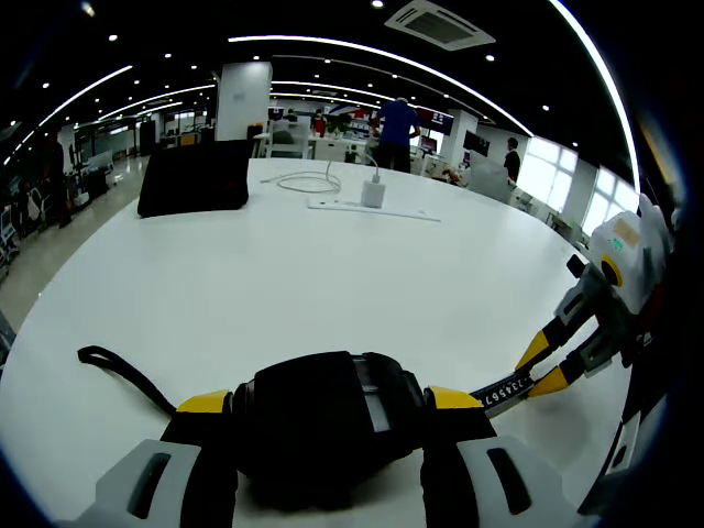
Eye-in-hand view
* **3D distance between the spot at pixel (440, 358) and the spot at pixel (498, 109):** 612 cm
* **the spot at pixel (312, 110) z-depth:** 511 cm
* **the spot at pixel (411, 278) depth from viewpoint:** 28 cm
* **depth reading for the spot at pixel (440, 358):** 18 cm
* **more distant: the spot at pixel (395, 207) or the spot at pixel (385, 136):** The spot at pixel (385, 136)
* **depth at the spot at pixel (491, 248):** 42 cm
